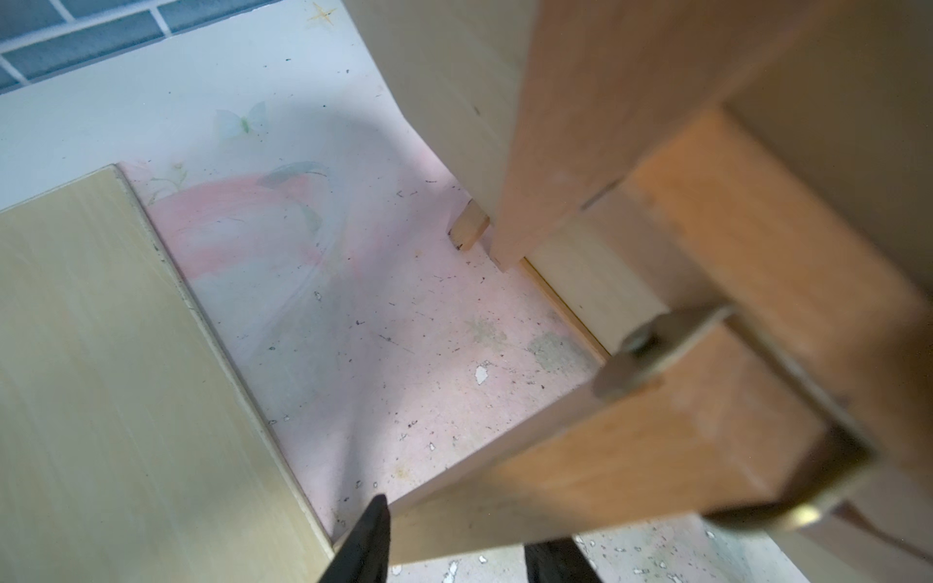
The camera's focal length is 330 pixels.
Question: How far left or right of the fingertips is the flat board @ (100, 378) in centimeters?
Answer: 22.8 left

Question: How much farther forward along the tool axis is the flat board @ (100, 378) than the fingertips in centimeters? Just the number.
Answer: 10.7

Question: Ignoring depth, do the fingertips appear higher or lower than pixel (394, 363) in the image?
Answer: lower

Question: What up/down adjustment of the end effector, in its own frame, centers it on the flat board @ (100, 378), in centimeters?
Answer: 4.1 down

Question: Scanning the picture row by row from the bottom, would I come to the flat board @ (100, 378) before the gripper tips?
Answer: no

